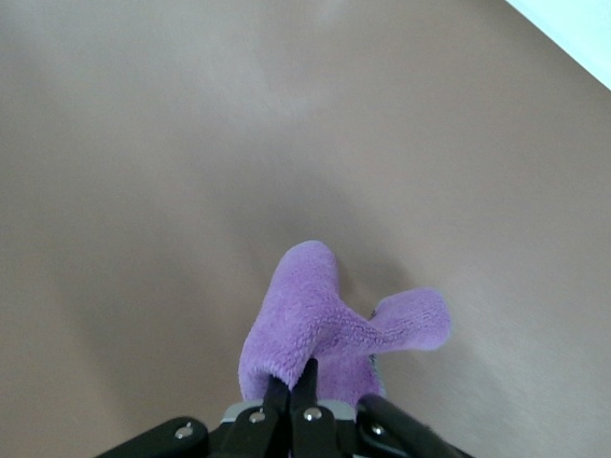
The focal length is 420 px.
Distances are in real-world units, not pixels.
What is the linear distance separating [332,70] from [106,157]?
250 millimetres

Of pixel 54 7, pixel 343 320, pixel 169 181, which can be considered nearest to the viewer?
pixel 343 320

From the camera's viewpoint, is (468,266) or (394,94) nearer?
(468,266)

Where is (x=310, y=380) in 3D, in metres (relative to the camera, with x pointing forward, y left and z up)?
(0.142, -0.002, -0.052)

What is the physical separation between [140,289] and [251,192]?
0.139 meters

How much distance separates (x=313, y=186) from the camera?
1.229 ft

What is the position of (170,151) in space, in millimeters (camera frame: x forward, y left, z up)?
(421, 134, 78)

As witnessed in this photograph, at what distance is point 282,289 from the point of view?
184 millimetres

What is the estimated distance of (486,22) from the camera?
36.1cm

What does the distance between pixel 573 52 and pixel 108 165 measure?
448 mm

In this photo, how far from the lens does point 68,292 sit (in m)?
0.418

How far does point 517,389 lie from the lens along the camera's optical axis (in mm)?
299

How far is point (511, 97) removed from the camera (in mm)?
343

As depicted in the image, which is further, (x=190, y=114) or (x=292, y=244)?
(x=190, y=114)

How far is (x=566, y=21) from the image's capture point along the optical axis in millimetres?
344

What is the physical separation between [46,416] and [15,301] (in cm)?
12.0

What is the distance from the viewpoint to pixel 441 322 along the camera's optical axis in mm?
221

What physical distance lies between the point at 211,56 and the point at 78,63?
0.545ft

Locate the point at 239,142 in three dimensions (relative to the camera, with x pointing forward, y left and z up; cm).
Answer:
(40.3, 6.3, 8.3)

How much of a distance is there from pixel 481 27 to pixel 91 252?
1.397 feet

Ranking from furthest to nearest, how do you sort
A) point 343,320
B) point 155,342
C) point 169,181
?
point 169,181, point 155,342, point 343,320

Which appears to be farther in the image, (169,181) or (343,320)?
(169,181)

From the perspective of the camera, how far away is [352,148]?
0.372 m
